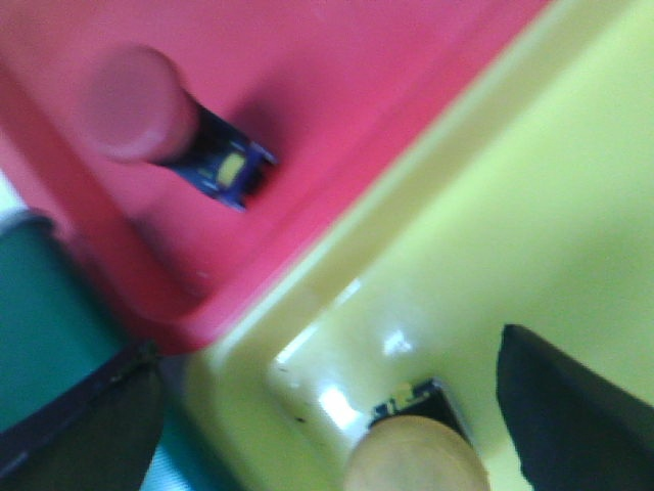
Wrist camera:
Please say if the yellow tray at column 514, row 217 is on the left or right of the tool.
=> right
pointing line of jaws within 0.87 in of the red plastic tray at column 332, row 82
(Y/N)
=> N
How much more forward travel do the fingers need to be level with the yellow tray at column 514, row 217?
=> 9.4 cm
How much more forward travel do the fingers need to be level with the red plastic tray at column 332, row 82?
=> 14.1 cm
